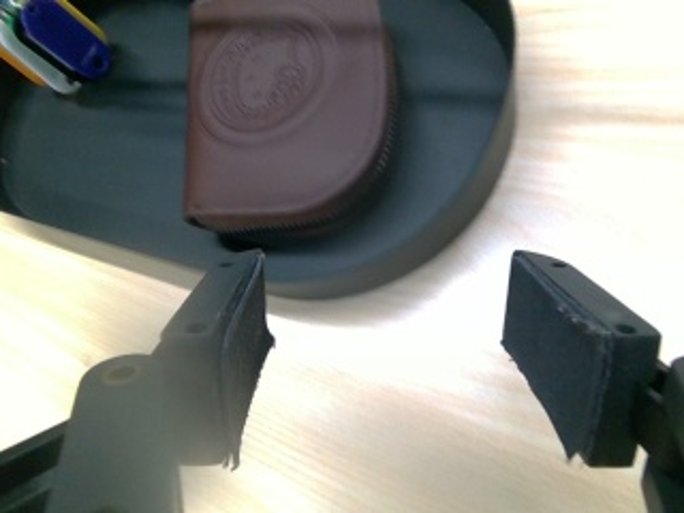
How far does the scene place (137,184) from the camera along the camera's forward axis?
0.227 meters

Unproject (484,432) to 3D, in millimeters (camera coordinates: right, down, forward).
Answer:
(44, 55, 144)

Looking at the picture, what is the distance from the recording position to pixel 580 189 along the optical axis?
0.154 m

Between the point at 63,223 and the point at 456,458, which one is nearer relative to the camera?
the point at 456,458

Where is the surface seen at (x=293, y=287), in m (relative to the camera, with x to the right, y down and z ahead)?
(-0.017, 0.011, 0.162)

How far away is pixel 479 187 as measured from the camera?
5.86 inches

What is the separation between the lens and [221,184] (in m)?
0.172

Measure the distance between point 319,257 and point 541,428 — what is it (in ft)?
0.312

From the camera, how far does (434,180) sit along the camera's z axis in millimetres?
173

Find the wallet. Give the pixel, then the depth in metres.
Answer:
[287,107], 0.169 metres

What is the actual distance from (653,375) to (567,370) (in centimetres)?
1.3

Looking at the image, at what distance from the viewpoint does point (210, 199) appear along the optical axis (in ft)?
0.567

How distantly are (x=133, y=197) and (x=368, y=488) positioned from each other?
16.9 centimetres

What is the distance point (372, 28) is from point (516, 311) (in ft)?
0.382

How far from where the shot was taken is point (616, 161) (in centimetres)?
15.3

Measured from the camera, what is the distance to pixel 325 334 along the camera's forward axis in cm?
17.1

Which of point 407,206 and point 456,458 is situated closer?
point 456,458

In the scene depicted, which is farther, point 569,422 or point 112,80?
point 112,80
